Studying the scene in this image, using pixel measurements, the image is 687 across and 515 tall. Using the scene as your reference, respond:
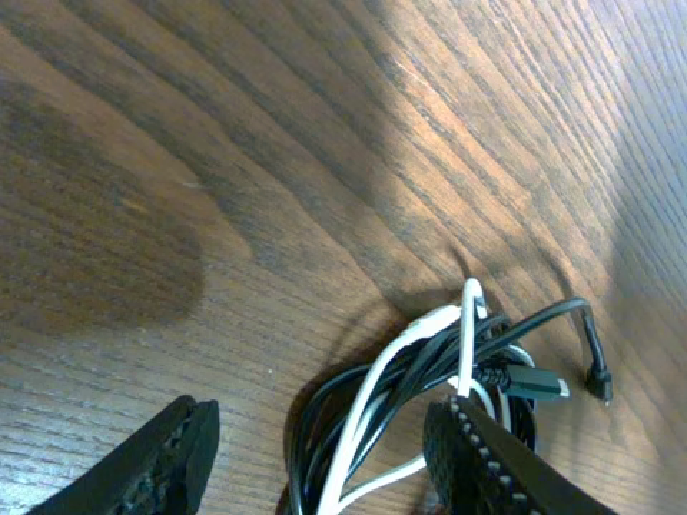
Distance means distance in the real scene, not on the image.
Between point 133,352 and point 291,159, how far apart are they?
6.2cm

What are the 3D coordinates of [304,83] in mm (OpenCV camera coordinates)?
(-10, -45, 119)

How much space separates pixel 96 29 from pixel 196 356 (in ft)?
0.256

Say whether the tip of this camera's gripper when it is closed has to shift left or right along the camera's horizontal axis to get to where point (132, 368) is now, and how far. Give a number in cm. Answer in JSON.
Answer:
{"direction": "left", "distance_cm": 4.6}

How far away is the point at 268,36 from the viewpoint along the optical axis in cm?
11.2

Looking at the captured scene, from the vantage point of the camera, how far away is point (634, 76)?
7.99 inches

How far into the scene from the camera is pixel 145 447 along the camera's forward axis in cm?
7.0

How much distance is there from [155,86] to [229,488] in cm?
11.0

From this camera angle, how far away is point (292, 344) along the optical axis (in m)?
0.135

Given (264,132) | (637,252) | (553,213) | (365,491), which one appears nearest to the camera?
(264,132)

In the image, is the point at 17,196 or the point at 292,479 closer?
the point at 17,196

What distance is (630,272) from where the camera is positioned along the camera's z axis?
0.239 meters

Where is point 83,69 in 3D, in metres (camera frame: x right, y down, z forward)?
(-0.053, -0.038, 0.092)

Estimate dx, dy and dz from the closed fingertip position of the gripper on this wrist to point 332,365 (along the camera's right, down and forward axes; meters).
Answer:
(0.002, 0.000, 0.050)

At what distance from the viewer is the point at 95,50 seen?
0.092 m

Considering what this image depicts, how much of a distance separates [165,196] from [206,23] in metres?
0.040

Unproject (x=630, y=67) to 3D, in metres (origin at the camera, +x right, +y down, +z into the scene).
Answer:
(0.121, -0.080, 0.199)

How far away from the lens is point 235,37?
10.7 cm

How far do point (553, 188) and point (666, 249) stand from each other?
0.382ft

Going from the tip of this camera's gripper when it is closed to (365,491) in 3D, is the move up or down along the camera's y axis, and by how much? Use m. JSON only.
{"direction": "down", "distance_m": 0.047}

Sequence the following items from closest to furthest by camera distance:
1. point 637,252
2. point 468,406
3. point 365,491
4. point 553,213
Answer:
point 468,406 < point 365,491 < point 553,213 < point 637,252

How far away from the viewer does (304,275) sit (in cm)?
13.2

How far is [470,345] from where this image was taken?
0.150 m

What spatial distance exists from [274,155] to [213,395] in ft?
0.217

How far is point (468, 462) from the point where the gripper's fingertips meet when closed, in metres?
0.030

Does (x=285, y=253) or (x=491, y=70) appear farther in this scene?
(x=491, y=70)

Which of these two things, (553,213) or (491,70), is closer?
(491,70)
